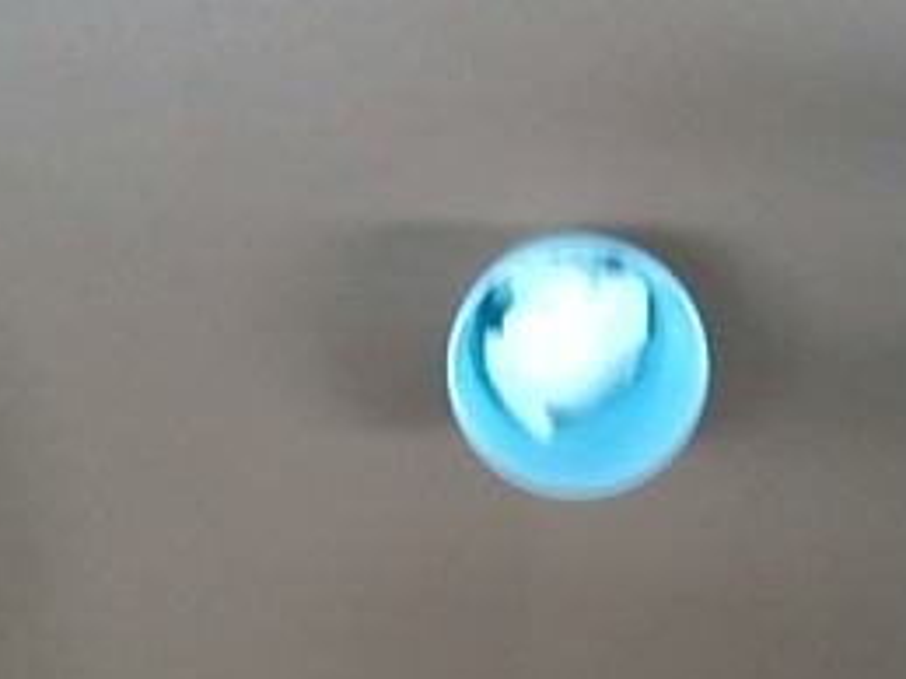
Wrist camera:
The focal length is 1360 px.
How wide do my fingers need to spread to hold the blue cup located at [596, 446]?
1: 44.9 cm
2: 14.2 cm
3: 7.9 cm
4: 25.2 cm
3
